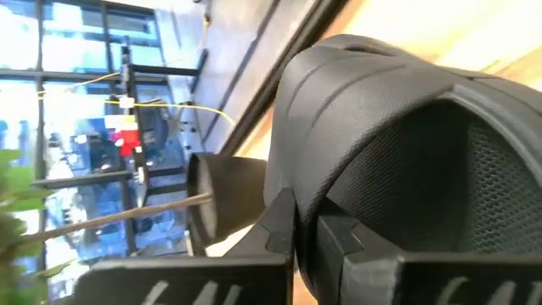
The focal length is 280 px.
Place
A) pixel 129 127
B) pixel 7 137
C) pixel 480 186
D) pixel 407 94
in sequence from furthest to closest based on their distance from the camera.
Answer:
pixel 7 137 > pixel 129 127 > pixel 480 186 > pixel 407 94

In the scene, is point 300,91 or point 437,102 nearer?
point 437,102

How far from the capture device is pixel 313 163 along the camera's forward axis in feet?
0.292

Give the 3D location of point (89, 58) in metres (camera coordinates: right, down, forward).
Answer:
(-2.466, -1.253, 3.588)

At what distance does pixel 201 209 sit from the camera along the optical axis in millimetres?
386

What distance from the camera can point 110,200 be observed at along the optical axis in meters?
3.318

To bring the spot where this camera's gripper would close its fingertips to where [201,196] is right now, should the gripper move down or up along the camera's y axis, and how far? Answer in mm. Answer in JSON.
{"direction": "down", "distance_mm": 37}

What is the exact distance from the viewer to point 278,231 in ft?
0.227

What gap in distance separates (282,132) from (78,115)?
13.455ft

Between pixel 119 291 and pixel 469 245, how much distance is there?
13.3cm

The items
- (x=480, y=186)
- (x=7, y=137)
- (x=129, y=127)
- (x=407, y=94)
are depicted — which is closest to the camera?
(x=407, y=94)

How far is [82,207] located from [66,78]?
1.639 metres

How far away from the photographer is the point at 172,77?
3.907 m

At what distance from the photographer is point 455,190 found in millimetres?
120

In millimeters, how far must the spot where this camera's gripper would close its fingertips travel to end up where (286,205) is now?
23

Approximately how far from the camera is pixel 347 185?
139mm

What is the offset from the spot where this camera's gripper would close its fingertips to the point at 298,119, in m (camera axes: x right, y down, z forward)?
(-0.001, -0.032, 0.000)

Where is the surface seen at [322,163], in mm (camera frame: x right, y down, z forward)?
(14, 3, 84)

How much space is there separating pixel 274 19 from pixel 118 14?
327.5 cm

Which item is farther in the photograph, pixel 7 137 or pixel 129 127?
pixel 7 137

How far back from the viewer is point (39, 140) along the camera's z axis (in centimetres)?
313.8

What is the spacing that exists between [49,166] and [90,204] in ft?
2.032

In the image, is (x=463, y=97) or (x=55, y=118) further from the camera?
(x=55, y=118)

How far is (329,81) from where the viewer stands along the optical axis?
102mm

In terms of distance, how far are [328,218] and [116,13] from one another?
495.0 cm

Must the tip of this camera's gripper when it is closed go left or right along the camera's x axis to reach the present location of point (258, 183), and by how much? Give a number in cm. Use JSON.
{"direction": "left", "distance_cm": 3.2}

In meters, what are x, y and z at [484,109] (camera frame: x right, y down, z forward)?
(0.062, -0.013, 0.081)
